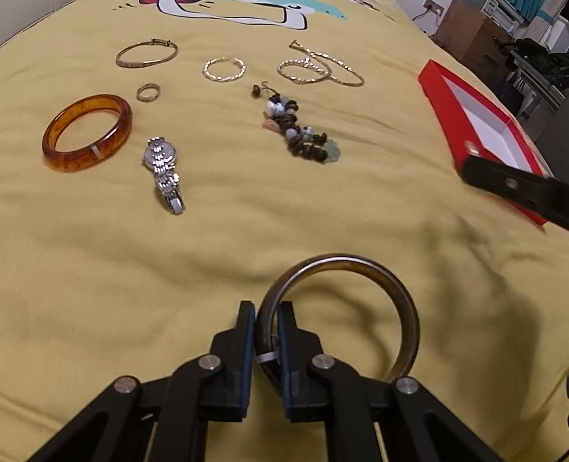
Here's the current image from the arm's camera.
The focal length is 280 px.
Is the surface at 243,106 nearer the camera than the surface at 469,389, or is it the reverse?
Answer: surface at 469,389
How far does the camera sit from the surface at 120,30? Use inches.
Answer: 10.0
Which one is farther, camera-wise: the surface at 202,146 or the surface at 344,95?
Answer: surface at 344,95
